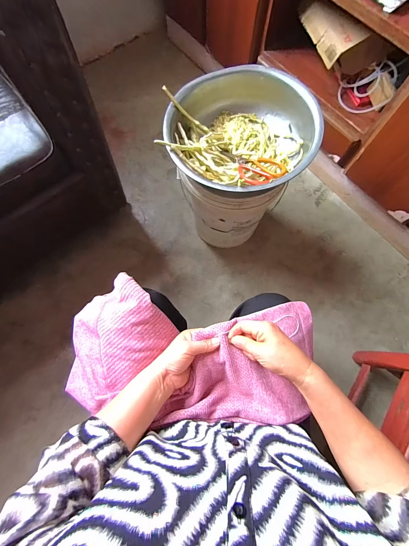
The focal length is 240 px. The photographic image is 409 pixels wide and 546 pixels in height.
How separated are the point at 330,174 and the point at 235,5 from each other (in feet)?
2.084

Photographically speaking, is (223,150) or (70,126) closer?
(70,126)

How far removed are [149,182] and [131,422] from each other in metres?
0.871

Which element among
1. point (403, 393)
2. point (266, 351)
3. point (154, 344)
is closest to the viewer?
point (266, 351)

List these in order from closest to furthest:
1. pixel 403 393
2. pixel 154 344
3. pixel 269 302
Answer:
pixel 154 344 → pixel 269 302 → pixel 403 393

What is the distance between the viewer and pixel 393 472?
288 millimetres

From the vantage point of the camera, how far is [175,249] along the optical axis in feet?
2.954

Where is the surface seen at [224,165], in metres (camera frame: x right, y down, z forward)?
(0.048, -0.267, 0.597)

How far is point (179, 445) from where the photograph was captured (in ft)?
1.085

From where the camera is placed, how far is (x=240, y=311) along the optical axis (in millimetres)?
505

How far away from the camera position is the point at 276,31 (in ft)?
2.753

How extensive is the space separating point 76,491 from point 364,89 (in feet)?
3.744

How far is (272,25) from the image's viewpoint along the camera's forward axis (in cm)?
83.5

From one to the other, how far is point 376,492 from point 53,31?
2.606 feet

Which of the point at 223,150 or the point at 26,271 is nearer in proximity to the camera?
the point at 223,150

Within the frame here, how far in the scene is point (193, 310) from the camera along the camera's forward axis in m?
0.835

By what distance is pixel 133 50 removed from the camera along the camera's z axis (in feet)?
3.740

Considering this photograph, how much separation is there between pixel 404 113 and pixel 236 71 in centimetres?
43.7

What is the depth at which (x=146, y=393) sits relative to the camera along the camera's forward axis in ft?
1.196

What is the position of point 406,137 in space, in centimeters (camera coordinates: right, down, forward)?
(53.2, -35.6, 63.6)

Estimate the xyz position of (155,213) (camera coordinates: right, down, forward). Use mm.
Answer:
(-193, -236, 951)

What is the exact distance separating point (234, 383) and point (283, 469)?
0.417 ft

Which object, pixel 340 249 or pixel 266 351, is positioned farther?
pixel 340 249
